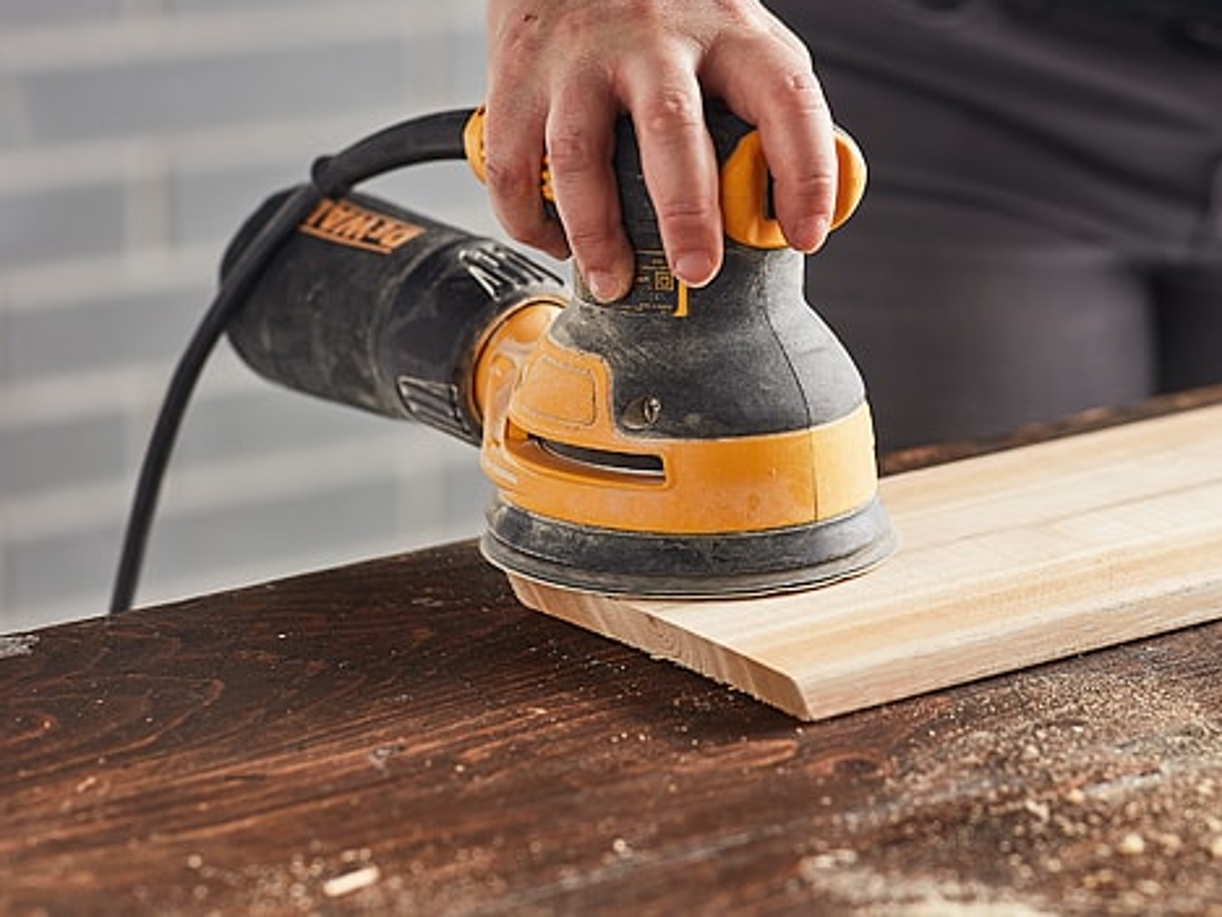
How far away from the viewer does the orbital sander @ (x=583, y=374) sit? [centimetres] 109 cm
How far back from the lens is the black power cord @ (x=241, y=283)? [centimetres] 123 cm
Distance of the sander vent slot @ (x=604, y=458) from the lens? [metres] 1.09 m
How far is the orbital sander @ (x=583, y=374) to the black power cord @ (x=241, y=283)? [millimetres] 186 mm
